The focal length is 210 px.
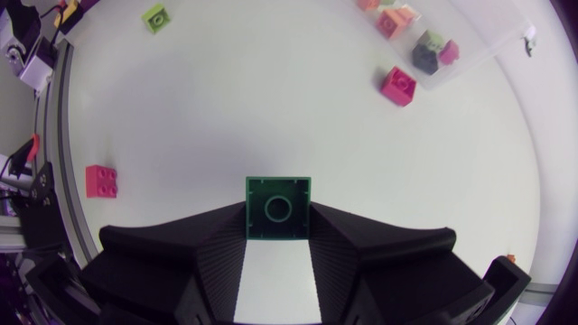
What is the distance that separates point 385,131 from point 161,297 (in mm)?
213

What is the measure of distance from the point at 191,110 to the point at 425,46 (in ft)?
0.899

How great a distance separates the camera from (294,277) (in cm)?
15.4

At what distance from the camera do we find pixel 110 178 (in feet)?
0.499

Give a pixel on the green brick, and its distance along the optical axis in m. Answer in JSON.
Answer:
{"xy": [278, 208], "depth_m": 0.100}

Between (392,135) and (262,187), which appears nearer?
(262,187)

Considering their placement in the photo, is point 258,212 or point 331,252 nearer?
point 331,252

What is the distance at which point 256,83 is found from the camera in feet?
0.630

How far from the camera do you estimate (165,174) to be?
16.8cm

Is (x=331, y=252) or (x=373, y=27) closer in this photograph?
(x=331, y=252)

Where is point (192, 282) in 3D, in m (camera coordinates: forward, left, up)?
(0.036, 0.020, -0.029)

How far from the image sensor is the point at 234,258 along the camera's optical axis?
2.94 inches

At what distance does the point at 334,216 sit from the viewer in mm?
73

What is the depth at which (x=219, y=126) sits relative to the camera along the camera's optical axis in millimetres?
180

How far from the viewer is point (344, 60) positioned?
206mm

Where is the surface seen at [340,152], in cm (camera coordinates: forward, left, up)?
(18.1, -5.4, 0.0)

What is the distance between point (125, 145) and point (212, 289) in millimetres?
195

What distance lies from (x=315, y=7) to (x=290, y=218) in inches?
10.44
